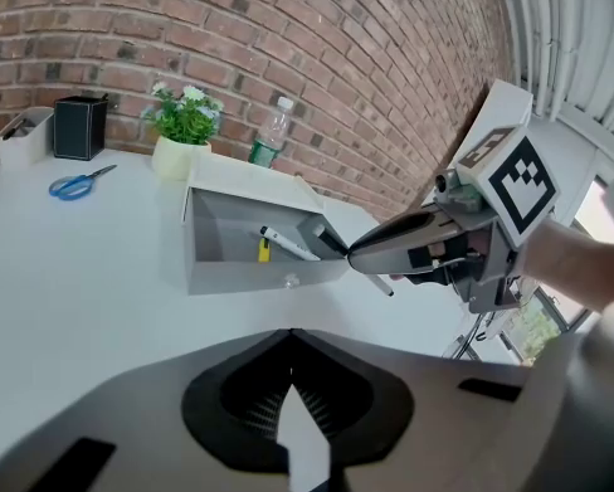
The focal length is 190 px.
Prompt: Estimate depth: the box @ x=245, y=276. [centimeters] No need to be exact. Reply in plain English.
Response: Around 20cm.

Prompt: am i right that the spot at pixel x=412, y=98 is further from camera than the potted plant @ x=184, y=122
Response: Yes

Prompt: Of the spot at pixel x=418, y=345 and the spot at pixel x=435, y=322, which is a longer way from the camera? Reply in plain English.
Response: The spot at pixel x=435, y=322 is deeper.

Prompt: Find which of the spot at pixel x=227, y=300 and the spot at pixel x=335, y=295 lies farther from the camera. Reply in plain English.
Response: The spot at pixel x=335, y=295 is further away.

Prompt: I need to know: is the spot at pixel x=258, y=252 over 22cm from the camera?
Response: Yes

Prompt: what's the real distance the potted plant @ x=184, y=122 to the box @ x=245, y=276
[centimeters] No need to be exact. Reply in plain English.
Response: Around 32cm, point to point.

Prompt: If I'm looking through this camera, how far away is the spot at pixel x=247, y=62 in centimeters? No need to be exact. Reply in plain English.
Response: 32cm.

